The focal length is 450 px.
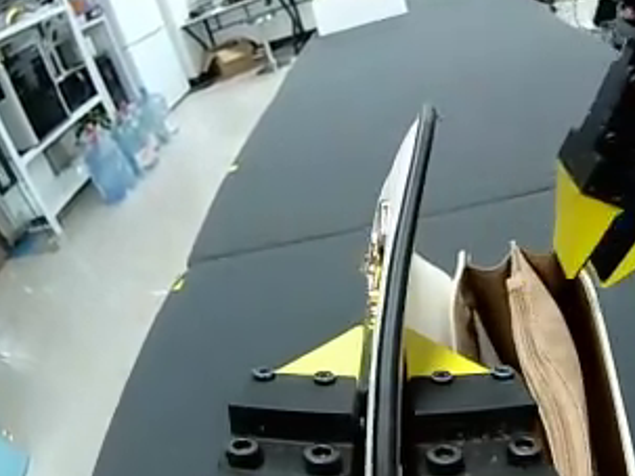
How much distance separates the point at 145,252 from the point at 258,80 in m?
2.734

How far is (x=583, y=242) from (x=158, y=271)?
220.1 cm

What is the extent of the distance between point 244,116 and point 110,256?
1.748 m

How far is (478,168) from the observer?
504mm

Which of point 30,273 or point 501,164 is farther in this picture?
point 30,273

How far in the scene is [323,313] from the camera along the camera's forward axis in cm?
41.2

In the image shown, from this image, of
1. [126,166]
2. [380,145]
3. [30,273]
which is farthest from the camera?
[126,166]

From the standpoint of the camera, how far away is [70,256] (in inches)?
103.98

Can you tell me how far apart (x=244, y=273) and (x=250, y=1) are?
195.95 inches

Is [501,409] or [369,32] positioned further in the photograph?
[369,32]

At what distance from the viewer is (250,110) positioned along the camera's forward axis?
3714mm

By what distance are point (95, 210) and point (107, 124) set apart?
0.742 m

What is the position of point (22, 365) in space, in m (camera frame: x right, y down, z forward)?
(-1.539, 0.708, 1.858)

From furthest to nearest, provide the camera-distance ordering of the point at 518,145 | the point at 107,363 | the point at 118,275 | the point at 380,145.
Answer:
1. the point at 118,275
2. the point at 107,363
3. the point at 380,145
4. the point at 518,145

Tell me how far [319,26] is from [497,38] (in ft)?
2.485

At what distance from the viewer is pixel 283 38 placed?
16.278ft

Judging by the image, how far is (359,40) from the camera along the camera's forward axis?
1181 mm

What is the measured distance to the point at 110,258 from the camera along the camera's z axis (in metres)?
2.419

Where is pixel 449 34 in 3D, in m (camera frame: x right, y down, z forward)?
(0.322, -0.503, 0.984)

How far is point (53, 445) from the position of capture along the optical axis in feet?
4.497

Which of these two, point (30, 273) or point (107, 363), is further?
point (30, 273)

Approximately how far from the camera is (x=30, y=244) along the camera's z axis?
299.5 cm

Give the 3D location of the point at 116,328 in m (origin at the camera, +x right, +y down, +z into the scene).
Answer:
(-0.928, 0.434, 1.871)
